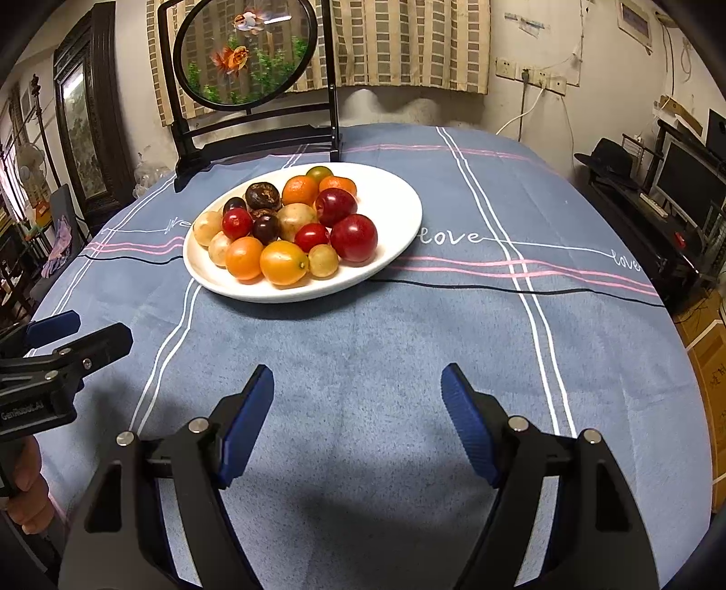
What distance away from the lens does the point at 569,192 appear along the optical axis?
0.354m

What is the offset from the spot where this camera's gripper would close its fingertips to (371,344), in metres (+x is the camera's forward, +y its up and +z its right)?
(0.067, 0.002, 0.008)

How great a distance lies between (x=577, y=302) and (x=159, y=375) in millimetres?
369

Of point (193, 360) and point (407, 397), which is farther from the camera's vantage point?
point (193, 360)

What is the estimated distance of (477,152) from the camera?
43.5cm

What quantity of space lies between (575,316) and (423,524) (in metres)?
0.202

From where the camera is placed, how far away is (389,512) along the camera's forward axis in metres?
0.119

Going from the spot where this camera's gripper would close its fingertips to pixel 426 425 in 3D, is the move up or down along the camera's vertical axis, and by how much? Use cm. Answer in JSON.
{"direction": "down", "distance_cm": 4.2}

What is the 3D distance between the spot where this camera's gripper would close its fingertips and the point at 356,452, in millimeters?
56

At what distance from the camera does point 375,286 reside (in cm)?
23.4

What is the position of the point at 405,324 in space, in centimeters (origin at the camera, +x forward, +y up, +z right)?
(20.5, -2.1, 3.4)

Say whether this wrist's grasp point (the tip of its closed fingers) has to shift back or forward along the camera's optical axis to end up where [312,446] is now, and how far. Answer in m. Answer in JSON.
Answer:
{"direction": "forward", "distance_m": 0.019}

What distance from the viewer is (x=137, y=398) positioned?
0.165 m

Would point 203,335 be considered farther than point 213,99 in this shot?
No

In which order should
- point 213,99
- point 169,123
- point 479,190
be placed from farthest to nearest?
1. point 169,123
2. point 213,99
3. point 479,190

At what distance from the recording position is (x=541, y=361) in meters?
0.173

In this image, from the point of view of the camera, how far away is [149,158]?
3.610 ft

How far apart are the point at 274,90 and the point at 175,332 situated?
0.462 metres

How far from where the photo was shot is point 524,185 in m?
0.349

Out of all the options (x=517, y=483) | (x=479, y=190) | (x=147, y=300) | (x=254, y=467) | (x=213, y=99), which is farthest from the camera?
(x=213, y=99)

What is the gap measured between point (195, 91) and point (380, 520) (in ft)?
2.269

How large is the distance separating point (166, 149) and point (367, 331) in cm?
158.3

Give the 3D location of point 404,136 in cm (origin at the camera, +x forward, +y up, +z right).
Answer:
(51.0, 33.3, 9.4)

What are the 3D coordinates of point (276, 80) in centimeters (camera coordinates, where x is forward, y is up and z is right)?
(39.0, 40.3, -15.5)

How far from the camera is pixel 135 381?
0.175 metres

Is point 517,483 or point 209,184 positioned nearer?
point 517,483

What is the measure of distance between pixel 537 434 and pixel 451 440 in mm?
93
